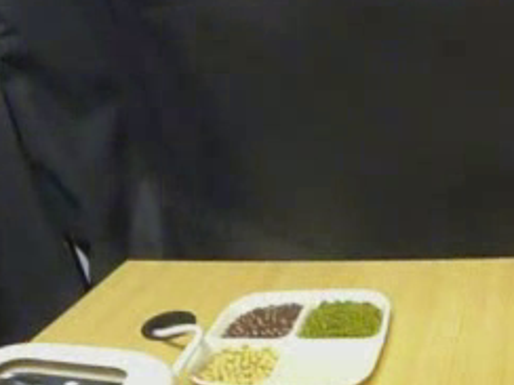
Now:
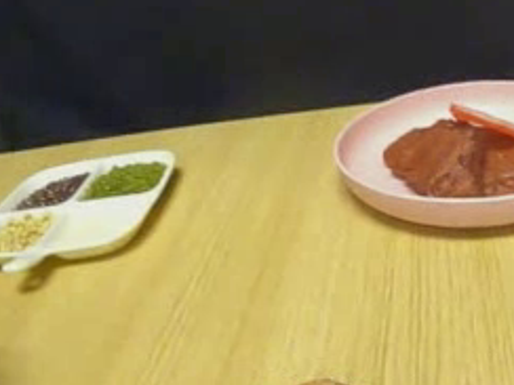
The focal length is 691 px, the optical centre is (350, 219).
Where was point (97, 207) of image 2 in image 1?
[321, 347]
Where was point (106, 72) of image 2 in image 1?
[290, 185]
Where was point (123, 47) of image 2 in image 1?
[312, 163]
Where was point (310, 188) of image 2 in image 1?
out of view
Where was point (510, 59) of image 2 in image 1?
out of view
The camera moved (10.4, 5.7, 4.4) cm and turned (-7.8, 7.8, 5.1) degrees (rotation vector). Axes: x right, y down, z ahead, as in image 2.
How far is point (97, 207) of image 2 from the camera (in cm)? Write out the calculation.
Same point in image 1: (321, 347)
Lens distortion: too large to triangulate
Estimated depth ≈ 51.8 cm
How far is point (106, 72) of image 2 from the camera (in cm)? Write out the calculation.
Same point in image 1: (290, 185)
Lens distortion: too large to triangulate
Estimated depth ≈ 84.3 cm
